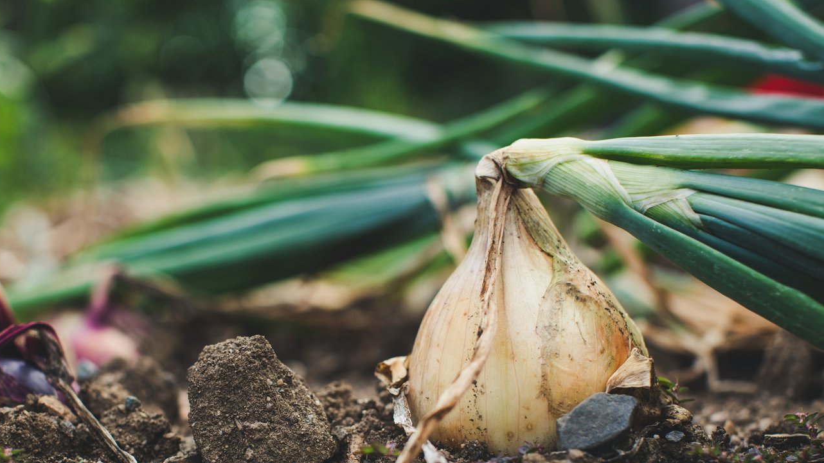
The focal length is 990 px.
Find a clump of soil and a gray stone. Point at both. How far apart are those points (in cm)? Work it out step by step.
Clump of soil: at (254, 412), depth: about 32.7 cm
Gray stone: at (597, 422), depth: about 30.0 cm
Difference in the image plane: about 10.6 cm
Depth difference = 32.7 - 30.0 = 2.7 cm
Straight-line distance = sqrt(difference in the image plane^2 + depth difference^2) = sqrt(10.6^2 + 2.7^2) = 10.9 cm
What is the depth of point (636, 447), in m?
0.302
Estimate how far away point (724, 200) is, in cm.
29.9
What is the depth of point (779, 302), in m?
0.286
